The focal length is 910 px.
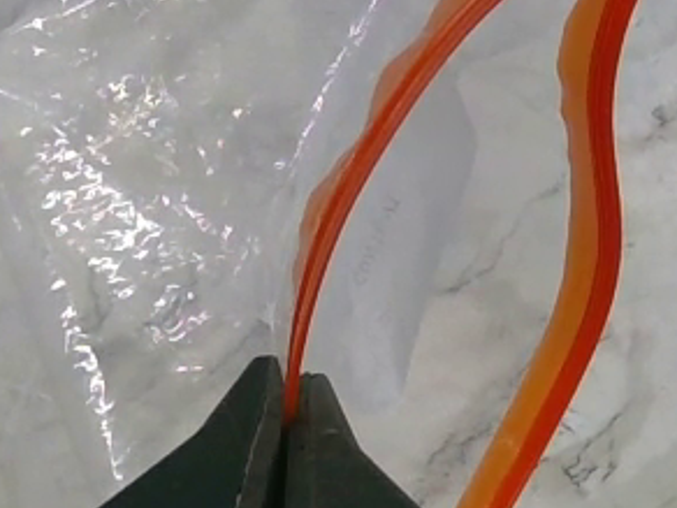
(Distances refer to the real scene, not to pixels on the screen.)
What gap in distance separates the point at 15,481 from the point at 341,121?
164 mm

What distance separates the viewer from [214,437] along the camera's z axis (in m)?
0.108

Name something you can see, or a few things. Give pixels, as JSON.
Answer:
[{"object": "clear zip-top bag", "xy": [40, 61]}]

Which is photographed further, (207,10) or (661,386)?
(661,386)

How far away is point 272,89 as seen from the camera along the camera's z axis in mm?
281

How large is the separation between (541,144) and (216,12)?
108 millimetres

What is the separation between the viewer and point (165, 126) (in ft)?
0.930

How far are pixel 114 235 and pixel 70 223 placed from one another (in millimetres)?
15

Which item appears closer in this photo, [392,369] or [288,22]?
[288,22]

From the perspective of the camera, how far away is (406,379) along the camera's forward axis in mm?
300

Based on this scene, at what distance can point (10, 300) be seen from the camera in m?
0.294

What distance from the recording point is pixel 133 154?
11.21 inches

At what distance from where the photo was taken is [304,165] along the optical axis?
28.7 cm

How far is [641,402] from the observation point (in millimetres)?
302

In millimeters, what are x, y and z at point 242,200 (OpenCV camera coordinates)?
(-31, -17, 288)

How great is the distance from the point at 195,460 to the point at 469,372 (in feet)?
0.686

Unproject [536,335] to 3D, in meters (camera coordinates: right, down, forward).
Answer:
(0.064, 0.027, 0.296)

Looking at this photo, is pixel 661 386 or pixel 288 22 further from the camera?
pixel 661 386
